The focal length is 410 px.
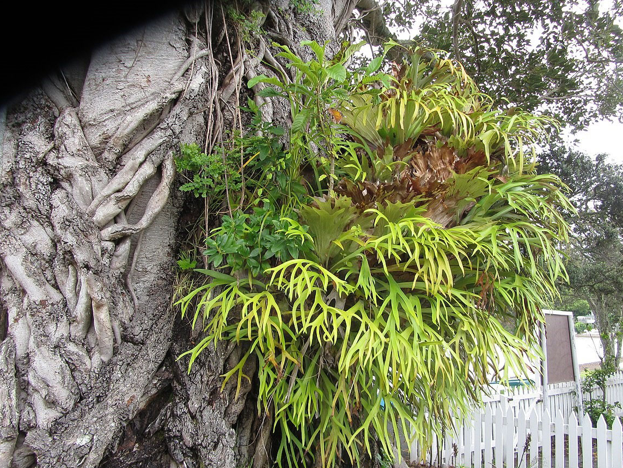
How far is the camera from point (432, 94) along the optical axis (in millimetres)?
2208

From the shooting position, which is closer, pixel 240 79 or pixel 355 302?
pixel 355 302

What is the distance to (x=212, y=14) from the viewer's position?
2194 mm

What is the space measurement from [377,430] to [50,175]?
173 centimetres

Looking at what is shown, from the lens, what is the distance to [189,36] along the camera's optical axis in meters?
2.13

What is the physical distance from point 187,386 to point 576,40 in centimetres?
595

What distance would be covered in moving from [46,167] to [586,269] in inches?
381

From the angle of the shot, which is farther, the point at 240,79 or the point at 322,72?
the point at 240,79

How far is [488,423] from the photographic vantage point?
357 centimetres

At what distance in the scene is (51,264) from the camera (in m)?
1.63

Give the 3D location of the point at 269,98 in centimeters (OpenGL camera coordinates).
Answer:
(-24, 80, -240)

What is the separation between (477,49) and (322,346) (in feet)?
16.5

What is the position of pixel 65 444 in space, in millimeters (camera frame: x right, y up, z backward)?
(-881, -754, -1470)

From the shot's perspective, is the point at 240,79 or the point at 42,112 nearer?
the point at 42,112

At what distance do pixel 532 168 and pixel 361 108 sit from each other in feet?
3.17

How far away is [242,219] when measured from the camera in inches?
69.1

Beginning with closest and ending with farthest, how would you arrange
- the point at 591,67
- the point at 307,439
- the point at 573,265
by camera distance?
the point at 307,439 < the point at 591,67 < the point at 573,265

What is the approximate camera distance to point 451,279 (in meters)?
1.59

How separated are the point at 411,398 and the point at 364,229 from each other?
823 mm

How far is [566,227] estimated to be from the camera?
2.00 m

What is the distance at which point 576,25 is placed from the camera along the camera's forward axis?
491 centimetres

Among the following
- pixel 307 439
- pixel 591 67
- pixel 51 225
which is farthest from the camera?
pixel 591 67

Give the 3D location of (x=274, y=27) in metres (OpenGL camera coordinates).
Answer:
(-0.24, 1.34, -2.63)
